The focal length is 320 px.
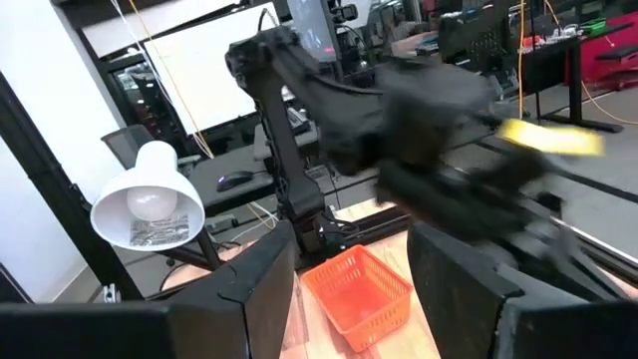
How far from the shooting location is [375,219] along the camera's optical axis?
69.7 cm

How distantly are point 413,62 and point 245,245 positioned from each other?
0.644 meters

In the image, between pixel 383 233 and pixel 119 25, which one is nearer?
pixel 383 233

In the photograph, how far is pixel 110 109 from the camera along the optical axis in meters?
3.162

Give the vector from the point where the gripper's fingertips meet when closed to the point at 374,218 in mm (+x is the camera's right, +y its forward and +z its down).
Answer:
(96, 592, 68)

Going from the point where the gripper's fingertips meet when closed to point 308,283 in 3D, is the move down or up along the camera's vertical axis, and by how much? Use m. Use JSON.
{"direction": "down", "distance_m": 0.146}

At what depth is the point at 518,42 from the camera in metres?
2.153

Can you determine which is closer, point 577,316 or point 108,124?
point 577,316

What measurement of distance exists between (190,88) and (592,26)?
3369mm

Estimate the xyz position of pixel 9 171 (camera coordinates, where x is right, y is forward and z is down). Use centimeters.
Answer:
(-229.9, 232.9, -5.9)

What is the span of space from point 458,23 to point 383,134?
2.133 metres

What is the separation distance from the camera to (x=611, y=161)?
2171mm

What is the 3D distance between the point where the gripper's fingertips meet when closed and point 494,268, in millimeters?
47

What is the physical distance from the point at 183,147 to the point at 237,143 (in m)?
0.543

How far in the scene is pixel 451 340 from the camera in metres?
0.077

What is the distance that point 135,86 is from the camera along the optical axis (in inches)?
126.12

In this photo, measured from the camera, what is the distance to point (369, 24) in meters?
3.288

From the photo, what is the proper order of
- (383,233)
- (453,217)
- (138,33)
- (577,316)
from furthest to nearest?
(138,33) > (383,233) > (453,217) > (577,316)

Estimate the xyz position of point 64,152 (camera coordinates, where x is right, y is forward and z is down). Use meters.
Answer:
(-2.087, 2.555, -0.216)

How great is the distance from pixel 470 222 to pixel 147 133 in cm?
316.9

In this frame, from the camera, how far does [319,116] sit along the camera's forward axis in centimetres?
34.4

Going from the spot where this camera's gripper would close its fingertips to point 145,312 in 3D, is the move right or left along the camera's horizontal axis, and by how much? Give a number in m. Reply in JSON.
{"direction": "left", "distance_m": 0.030}

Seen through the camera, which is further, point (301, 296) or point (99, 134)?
point (99, 134)

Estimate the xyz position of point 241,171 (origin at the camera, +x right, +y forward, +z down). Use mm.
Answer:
(-301, 1168, -29)

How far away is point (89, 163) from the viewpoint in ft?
9.015

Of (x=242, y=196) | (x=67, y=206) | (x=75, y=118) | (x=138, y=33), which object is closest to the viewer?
(x=67, y=206)

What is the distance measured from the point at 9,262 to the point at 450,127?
306.4 centimetres
